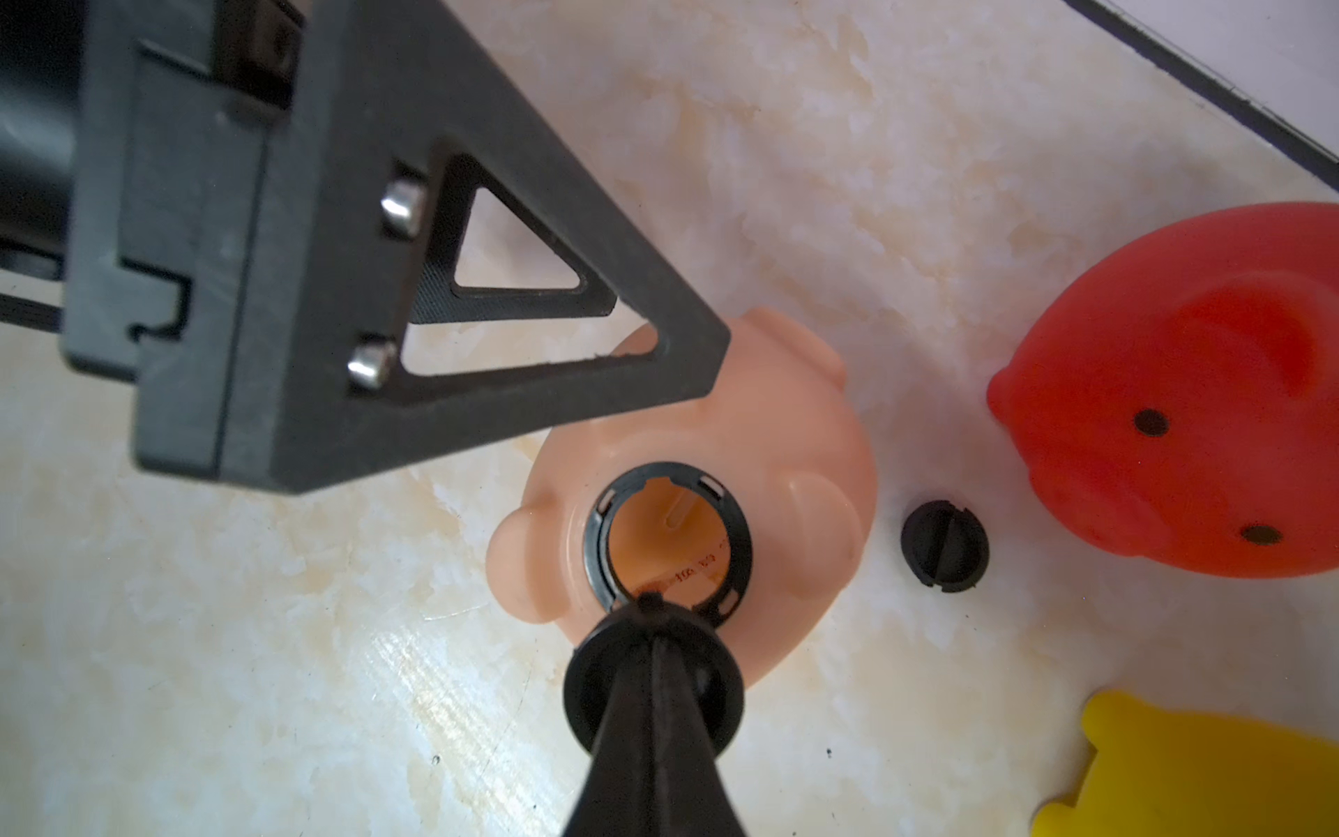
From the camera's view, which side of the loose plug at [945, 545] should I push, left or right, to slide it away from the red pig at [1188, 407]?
Right.

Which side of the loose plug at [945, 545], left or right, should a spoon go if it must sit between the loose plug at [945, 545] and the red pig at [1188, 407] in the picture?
Right.

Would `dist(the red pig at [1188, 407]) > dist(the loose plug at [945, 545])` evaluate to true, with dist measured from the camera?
No.

